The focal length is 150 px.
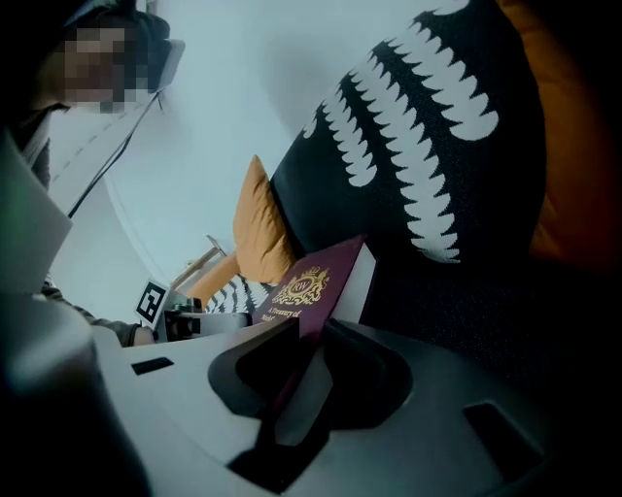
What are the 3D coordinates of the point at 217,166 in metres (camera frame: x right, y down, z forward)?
(-0.688, -0.587, 0.876)

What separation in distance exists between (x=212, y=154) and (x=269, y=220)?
0.938m

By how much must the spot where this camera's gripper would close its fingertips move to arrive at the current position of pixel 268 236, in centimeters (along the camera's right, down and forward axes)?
(-11.7, -8.4, 30.2)

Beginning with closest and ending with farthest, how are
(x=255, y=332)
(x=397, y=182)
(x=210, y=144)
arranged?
(x=255, y=332), (x=397, y=182), (x=210, y=144)

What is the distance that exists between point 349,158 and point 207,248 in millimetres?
1631

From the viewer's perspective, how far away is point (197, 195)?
3.718 ft

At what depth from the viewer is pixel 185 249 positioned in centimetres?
117.6

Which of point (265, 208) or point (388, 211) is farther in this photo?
point (265, 208)

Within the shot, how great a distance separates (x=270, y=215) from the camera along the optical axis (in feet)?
1.312

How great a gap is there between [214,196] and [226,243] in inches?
19.39

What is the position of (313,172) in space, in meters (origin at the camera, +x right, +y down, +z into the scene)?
(0.003, -0.148, 0.271)

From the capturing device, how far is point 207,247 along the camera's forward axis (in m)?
1.344

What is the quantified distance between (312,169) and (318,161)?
2.2 cm

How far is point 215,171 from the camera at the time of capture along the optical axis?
91.6cm

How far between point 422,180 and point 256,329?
0.205 meters

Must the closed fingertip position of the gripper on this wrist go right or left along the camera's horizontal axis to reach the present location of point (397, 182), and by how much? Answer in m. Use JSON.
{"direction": "right", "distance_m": 0.112}

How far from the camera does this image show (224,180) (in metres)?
0.939

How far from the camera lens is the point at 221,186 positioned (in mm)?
1001

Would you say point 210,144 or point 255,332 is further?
point 210,144

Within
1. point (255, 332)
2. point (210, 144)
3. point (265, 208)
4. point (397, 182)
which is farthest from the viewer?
point (210, 144)

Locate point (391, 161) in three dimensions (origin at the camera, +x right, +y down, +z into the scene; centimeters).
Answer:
(9.6, -10.4, 15.1)

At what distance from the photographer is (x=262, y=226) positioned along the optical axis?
0.413 meters

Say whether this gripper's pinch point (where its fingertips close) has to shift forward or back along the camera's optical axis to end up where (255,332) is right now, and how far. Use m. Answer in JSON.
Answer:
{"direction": "back", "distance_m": 0.035}

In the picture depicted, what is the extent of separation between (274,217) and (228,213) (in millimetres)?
992

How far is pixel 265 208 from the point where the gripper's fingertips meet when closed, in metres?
0.361

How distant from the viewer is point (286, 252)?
1.329ft

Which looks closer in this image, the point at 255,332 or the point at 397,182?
the point at 255,332
